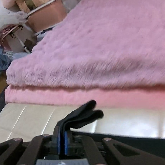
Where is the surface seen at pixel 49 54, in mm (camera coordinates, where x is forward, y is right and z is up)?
(657, -163, 147)

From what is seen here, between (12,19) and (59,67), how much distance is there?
1.22 meters

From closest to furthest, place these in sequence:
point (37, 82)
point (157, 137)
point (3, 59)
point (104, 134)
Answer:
point (157, 137) < point (104, 134) < point (37, 82) < point (3, 59)

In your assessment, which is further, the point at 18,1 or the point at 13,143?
the point at 18,1

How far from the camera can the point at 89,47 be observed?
1.844 feet

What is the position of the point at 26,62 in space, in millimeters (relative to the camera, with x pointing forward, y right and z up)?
(633, -279, 106)

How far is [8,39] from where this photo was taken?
150.1cm

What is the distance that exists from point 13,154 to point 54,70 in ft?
1.51

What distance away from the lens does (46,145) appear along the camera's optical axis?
0.08 meters

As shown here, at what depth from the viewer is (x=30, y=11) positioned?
1.62 metres

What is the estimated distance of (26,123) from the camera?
1.721 feet

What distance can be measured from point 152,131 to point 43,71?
453 millimetres

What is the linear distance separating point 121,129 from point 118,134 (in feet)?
0.06

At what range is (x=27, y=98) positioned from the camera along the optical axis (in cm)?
61.9

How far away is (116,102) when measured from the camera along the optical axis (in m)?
0.42

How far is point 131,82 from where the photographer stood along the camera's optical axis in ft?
1.29

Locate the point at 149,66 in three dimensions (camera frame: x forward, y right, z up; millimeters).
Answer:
(358, 200, 51)

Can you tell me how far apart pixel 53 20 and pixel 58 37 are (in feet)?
3.46

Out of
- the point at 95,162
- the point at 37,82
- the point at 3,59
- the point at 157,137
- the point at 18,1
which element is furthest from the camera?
the point at 18,1

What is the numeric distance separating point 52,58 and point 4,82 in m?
1.02

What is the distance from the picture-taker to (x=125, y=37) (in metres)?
0.53

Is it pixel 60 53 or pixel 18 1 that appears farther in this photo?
pixel 18 1

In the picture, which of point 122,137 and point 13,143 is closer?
point 13,143
